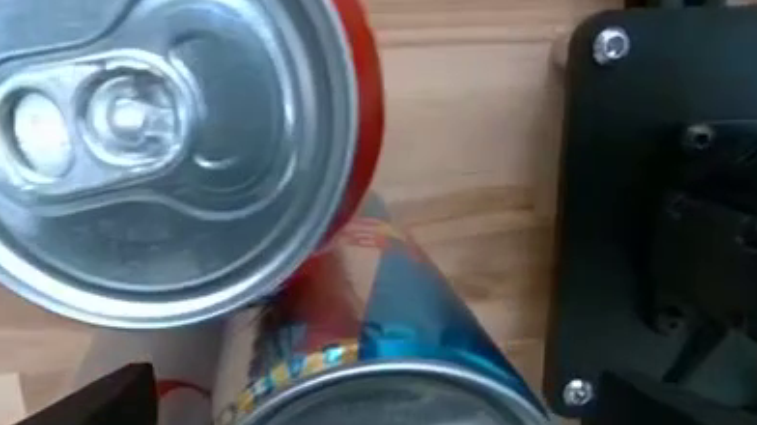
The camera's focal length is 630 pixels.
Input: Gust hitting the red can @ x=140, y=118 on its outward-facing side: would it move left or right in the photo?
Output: right
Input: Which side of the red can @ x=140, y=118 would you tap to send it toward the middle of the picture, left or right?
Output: left
